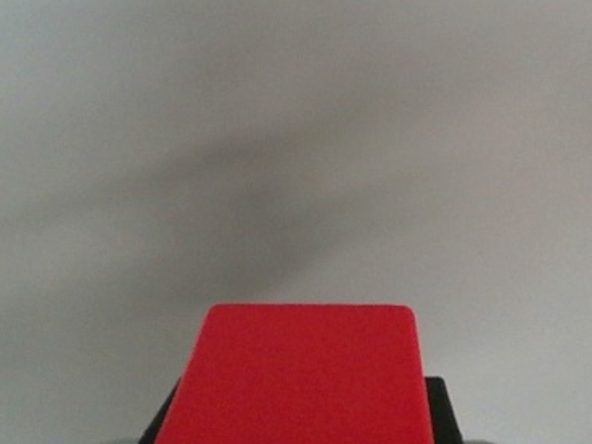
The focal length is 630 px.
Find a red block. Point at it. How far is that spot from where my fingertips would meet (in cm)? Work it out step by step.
Where the fingertips would meet: pixel (310, 408), depth ~ 16.4 cm
Red block: pixel (296, 439), depth ~ 10.7 cm
Forward = object depth - fingertip depth = 10.7 - 16.4 = -5.7 cm
Right of the fingertips ~ 0.1 cm
Down from the fingertips ~ -1.6 cm
Distance = sqrt(forward**2 + right**2 + down**2) = sqrt((-5.7)**2 + 0.1**2 + (-1.6)**2) = 5.9 cm
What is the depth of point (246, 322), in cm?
14.0
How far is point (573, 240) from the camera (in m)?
0.35
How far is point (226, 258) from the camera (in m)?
0.31
